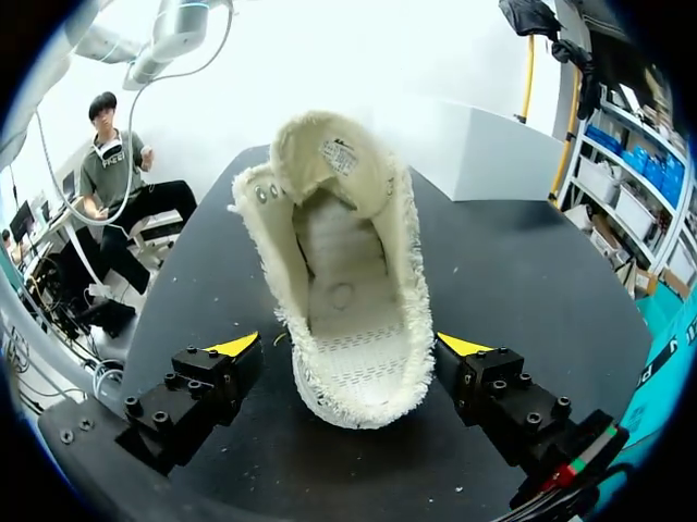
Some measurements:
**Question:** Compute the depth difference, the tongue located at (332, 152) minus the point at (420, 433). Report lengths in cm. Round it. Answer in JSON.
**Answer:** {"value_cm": 4}

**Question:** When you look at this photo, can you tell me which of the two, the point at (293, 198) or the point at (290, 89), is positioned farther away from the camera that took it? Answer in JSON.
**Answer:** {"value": "point at (290, 89)"}

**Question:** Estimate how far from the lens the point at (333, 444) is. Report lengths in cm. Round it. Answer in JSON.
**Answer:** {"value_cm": 10}

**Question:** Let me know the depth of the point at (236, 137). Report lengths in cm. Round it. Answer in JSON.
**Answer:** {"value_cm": 123}

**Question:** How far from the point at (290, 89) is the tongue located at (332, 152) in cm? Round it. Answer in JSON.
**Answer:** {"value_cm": 140}

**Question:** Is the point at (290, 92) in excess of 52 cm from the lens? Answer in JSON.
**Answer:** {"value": true}

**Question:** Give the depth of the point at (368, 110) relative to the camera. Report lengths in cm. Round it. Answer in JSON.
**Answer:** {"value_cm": 125}

